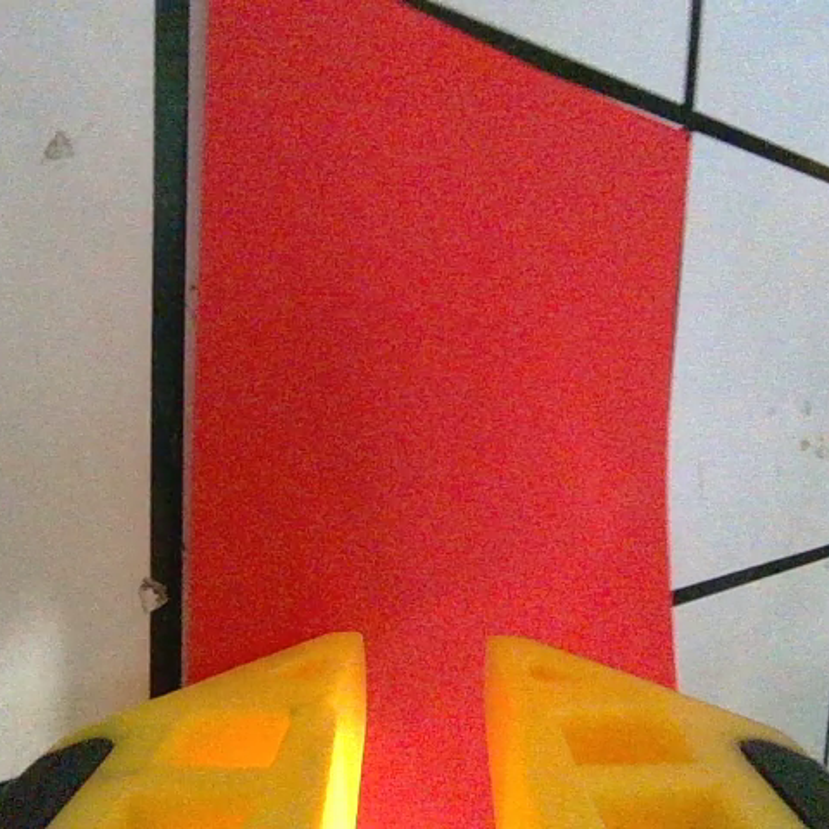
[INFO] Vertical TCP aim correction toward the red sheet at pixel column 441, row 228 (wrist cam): up
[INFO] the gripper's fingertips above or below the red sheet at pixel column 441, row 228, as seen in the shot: below
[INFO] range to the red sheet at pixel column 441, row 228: 4.0 inches
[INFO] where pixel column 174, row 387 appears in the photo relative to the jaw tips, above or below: above
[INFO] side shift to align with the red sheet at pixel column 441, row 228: right: 0.1 inches
